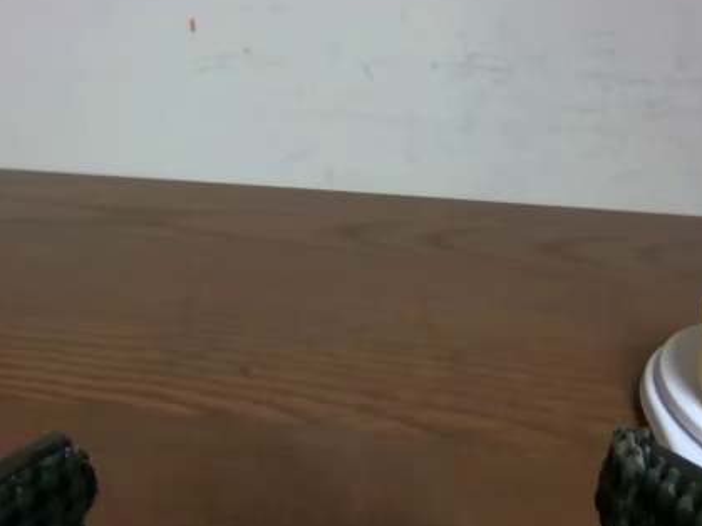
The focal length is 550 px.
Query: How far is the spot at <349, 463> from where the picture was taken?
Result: 28.5 cm
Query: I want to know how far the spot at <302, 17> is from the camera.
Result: 53.2 cm
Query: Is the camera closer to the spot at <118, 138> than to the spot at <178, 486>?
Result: Nope
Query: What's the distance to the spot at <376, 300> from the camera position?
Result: 42.1 cm
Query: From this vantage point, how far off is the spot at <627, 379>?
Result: 35.3 cm
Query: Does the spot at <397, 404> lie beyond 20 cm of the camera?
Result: Yep
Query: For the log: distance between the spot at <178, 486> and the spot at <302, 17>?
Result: 44.0 cm
